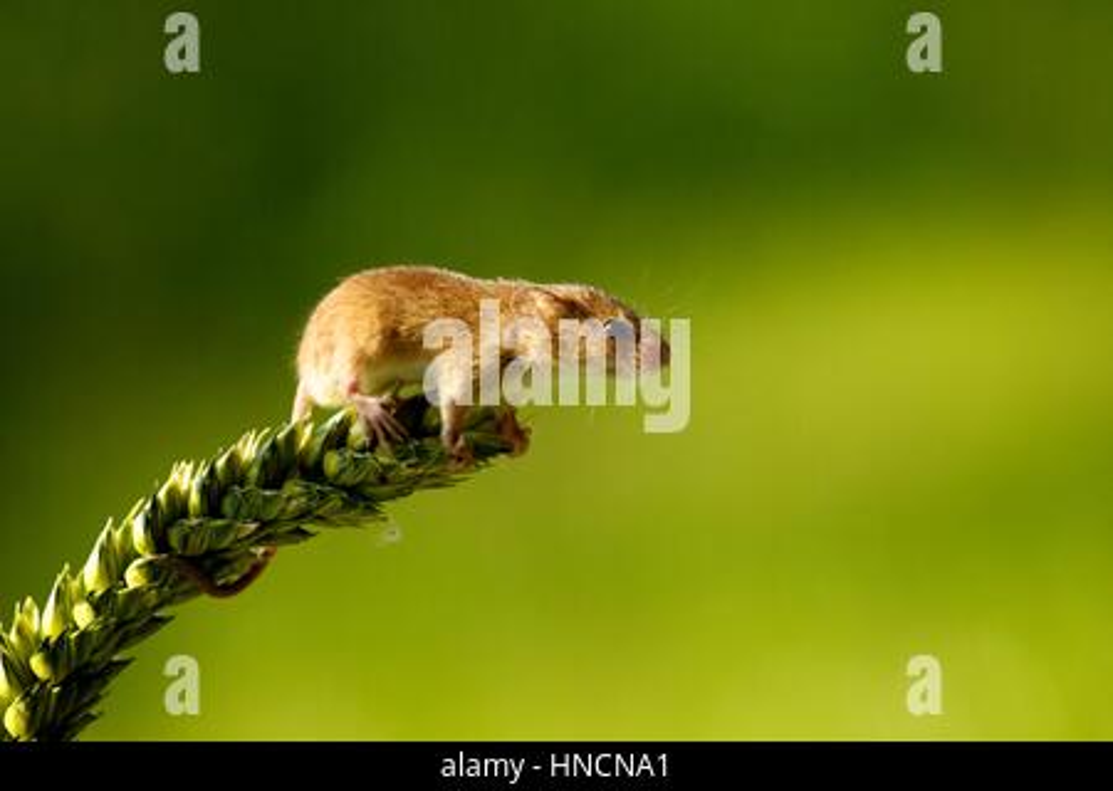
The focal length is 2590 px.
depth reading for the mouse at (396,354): 40.5 cm.
